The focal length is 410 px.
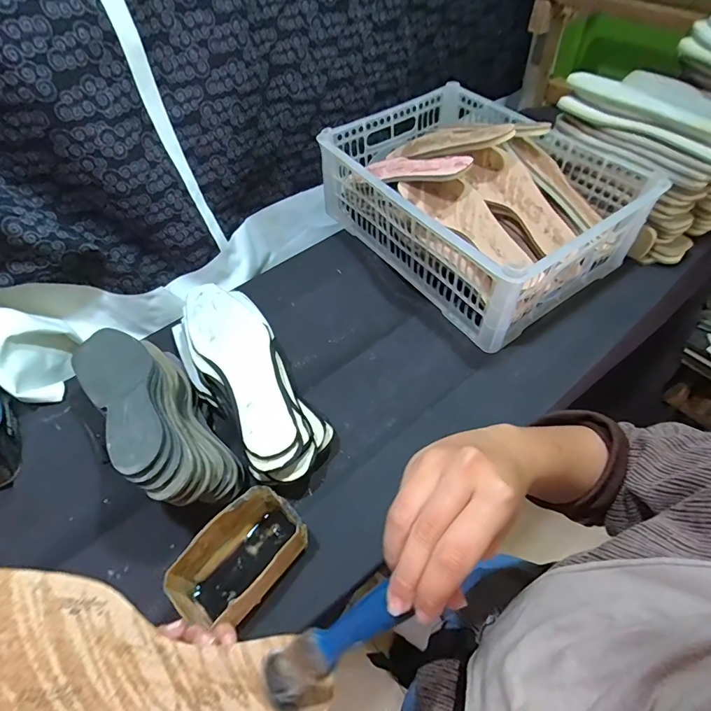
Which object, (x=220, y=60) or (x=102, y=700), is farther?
(x=220, y=60)

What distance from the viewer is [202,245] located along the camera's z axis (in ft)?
2.510

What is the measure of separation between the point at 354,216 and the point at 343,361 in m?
0.299

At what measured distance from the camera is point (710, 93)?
0.634 m

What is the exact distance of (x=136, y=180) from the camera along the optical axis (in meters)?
0.622

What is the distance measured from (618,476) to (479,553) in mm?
206

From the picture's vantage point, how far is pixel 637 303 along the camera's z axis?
2.162 feet

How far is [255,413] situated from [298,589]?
0.189 meters

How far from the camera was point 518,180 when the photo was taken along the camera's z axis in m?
0.597

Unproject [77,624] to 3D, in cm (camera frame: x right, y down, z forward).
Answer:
(-15.1, 14.6, 22.2)

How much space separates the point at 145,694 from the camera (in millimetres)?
224

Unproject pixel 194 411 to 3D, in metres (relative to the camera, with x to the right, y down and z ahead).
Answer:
(-0.204, 0.071, 0.520)

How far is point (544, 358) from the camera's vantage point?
60.3cm

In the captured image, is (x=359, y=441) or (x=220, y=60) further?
(x=220, y=60)

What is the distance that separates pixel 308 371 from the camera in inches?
23.19

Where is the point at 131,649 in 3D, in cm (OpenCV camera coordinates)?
(-12.7, 16.6, 23.1)

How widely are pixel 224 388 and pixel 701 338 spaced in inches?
39.51

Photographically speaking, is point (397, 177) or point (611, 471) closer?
point (611, 471)

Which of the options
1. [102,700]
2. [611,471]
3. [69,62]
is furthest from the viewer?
[69,62]

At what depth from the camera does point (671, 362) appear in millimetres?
991

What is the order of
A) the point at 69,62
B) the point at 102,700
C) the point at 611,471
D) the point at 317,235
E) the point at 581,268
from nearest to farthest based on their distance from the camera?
the point at 102,700 → the point at 611,471 → the point at 69,62 → the point at 581,268 → the point at 317,235

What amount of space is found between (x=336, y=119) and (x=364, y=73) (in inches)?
3.92

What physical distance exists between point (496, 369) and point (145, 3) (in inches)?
27.12
